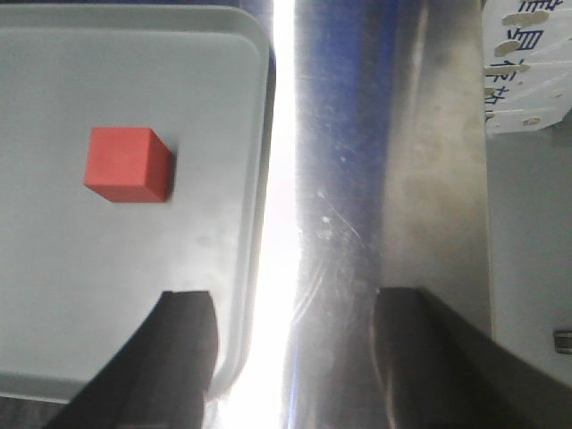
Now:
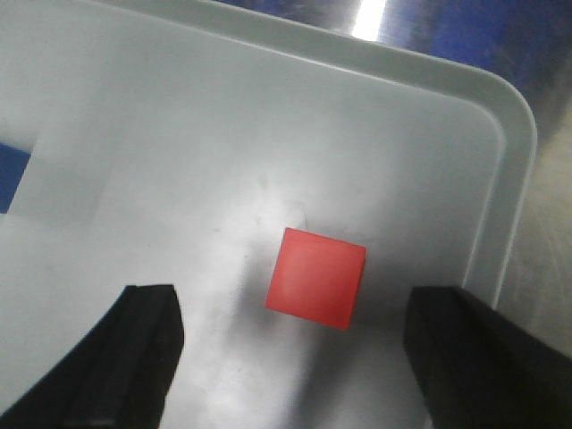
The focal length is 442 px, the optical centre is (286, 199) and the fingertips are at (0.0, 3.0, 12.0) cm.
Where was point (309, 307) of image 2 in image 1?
[115, 175]
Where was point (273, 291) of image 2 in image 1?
[87, 170]
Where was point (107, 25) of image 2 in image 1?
out of view
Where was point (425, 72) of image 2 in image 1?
[195, 20]
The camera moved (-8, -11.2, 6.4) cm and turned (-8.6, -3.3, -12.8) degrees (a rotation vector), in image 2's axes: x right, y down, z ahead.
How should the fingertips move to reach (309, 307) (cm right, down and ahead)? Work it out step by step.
Same point in image 1: (115, 175)
Lens distortion: small
Corrected for the turn = (115, 175) rotated by (8.6, 3.3, 12.8) degrees = (156, 74)
Shift in y = 74 - 307 = -233 px
Pixels from centre = 74 - 199 = -125 px
Depth = (focal length × move down - pixels from centre × move ahead) / shift = (442 × (-11.2) - (-125) × 6.4) / (-233) = (-4950.4 - (-800)) / (-233) = -4150.4 / (-233) = 17.8 cm
Right of the camera = (x - centre x) × depth / focal length = (309 - 286) × 17.8 / 442 = 0.9 cm
Down from the camera = (y - centre y) × depth / focal length = (307 - 199) × 17.8 / 442 = 4.3 cm
Offset = (right, down, depth) - fingertips = (0.9, 4.3, 17.8) - (0.0, 3.0, 12.0) = (0.9, 1.3, 5.8) cm
Between the fingers? no
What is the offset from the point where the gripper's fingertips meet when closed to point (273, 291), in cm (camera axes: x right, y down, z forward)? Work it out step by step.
Same point in image 1: (87, 170)
Lens distortion: small
Corrected for the turn = (87, 170) rotated by (8.6, 3.3, 12.8) degrees = (130, 63)
Shift in y = 63 - 291 = -228 px
Pixels from centre = 63 - 199 = -136 px
Depth = (focal length × move down - pixels from centre × move ahead) / shift = (442 × (-11.2) - (-136) × 6.4) / (-228) = (-4950.4 - (-870.4)) / (-228) = -4080 / (-228) = 17.9 cm
Right of the camera = (x - centre x) × depth / focal length = (273 - 286) × 17.9 / 442 = -0.5 cm
Down from the camera = (y - centre y) × depth / focal length = (291 - 199) × 17.9 / 442 = 3.7 cm
Offset = (right, down, depth) - fingertips = (-0.5, 3.7, 17.9) - (0.0, 3.0, 12.0) = (-0.5, 0.7, 5.9) cm
Between the fingers? no
